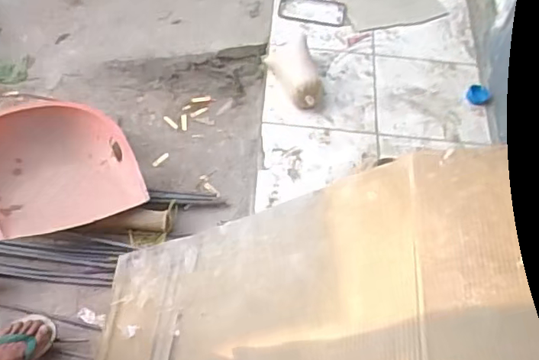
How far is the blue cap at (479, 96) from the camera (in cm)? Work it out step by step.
Opposite edges: (465, 95), (491, 95)
True size: about 7.3 cm
Size in the image = 491 - 465 = 26 px
Focal length: about 540 px
Distance = focal length * true size / size in the image = 540 * 7.3 / 26 = 151.6 cm
